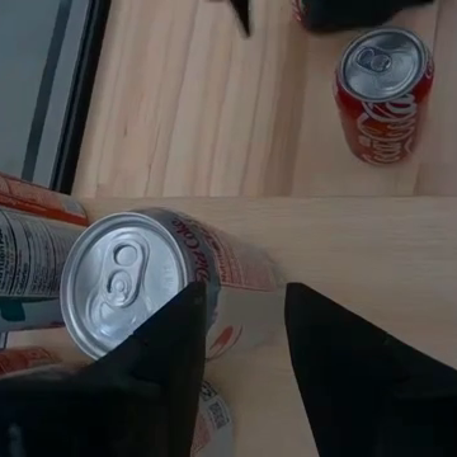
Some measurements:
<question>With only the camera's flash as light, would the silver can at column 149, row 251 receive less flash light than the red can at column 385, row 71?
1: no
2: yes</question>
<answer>1: no</answer>
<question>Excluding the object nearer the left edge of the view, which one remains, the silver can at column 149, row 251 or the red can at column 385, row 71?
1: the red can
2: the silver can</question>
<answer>1: the red can</answer>
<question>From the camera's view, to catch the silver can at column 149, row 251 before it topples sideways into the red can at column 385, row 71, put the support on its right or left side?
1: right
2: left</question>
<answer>1: right</answer>
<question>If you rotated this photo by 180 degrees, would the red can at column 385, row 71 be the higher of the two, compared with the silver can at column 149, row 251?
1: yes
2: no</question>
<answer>2: no</answer>
